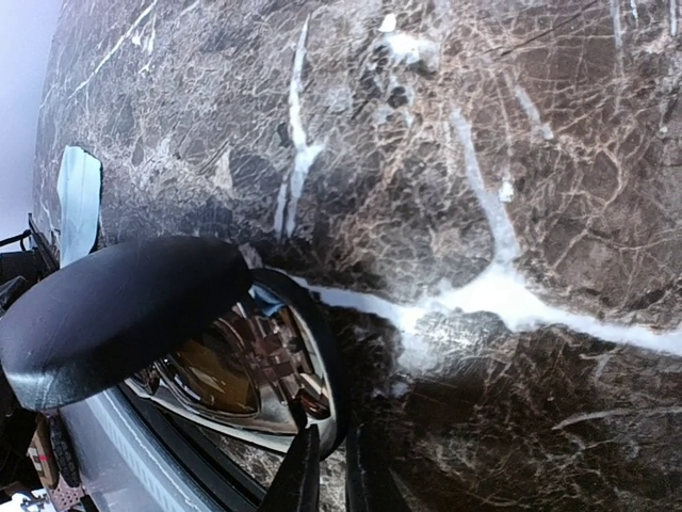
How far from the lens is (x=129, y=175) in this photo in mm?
186

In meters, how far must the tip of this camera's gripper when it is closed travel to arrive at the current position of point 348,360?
0.025

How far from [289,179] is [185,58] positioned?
95mm

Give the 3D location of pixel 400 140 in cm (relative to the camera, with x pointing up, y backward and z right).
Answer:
(2.9, -8.7, 1.7)

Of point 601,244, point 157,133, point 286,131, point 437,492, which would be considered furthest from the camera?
point 157,133

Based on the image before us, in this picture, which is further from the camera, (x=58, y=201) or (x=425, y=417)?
(x=58, y=201)

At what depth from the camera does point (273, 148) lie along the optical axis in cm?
11.4

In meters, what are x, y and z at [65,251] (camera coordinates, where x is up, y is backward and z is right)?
(0.006, -0.291, -0.258)

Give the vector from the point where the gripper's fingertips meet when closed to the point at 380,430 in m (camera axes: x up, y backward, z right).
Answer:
(0.002, -0.004, 0.014)

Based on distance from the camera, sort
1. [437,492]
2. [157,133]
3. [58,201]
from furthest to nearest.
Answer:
1. [58,201]
2. [157,133]
3. [437,492]

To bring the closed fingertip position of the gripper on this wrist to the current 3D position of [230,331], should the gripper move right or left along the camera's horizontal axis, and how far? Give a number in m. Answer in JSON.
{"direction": "left", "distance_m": 0.031}

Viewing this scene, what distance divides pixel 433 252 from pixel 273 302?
0.148ft

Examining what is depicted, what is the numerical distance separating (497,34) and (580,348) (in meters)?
0.073

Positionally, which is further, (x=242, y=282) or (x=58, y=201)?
(x=58, y=201)

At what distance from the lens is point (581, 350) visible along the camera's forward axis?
0.212 feet

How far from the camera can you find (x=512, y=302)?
0.074 meters

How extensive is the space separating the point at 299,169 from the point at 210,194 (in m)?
0.047

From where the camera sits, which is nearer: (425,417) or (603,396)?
(603,396)

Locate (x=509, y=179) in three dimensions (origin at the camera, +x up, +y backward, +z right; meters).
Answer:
(0.017, -0.072, 0.039)

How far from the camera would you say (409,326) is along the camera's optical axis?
3.55 inches

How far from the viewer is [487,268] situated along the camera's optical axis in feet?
0.253

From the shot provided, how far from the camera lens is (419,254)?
0.286 ft

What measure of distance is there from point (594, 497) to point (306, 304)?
3.72 inches

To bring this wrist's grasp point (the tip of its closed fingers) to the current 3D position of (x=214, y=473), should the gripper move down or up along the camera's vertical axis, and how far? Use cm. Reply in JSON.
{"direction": "down", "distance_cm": 5.9}

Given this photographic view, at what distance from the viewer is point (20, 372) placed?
60 millimetres

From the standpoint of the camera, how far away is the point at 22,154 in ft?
1.531

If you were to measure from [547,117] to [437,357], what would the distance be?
6.2cm
